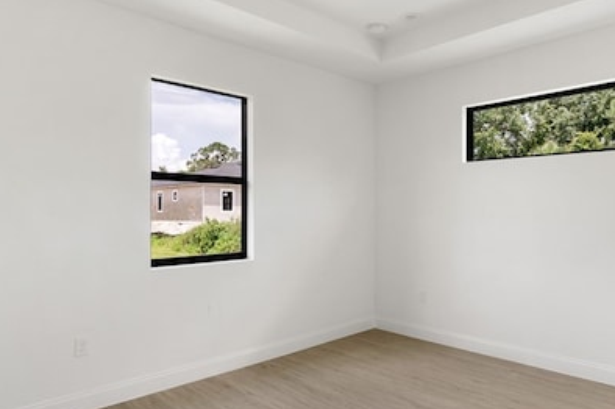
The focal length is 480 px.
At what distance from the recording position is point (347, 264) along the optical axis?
4815mm

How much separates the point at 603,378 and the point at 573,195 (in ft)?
4.52

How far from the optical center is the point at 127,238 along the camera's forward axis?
3425mm

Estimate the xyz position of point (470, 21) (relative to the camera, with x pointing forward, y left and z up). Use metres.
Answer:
(3.54, -1.26, 1.41)

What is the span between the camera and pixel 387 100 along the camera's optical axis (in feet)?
16.2

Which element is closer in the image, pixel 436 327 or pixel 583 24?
pixel 583 24

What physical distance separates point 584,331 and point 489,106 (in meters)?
2.06

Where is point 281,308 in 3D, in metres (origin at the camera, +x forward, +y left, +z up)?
(4.28, 0.21, -0.93)

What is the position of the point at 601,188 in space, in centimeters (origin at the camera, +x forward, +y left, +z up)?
(328, -219, 12)

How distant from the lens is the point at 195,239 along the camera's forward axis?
3855 millimetres

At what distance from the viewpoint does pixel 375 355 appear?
164 inches

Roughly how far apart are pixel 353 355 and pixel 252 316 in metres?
0.96

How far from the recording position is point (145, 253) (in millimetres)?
3509

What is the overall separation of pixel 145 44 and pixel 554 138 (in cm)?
317

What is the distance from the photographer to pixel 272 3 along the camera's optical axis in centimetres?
349

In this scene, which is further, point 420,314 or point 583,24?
point 420,314

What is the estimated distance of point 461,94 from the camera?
4251 mm

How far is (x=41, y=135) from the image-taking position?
10.2 ft

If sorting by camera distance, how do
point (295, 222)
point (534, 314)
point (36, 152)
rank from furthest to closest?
point (295, 222), point (534, 314), point (36, 152)

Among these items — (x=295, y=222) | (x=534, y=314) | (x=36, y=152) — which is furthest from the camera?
(x=295, y=222)

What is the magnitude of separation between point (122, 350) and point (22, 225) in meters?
1.02

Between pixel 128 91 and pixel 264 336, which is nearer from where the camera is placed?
pixel 128 91

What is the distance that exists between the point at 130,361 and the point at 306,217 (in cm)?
186
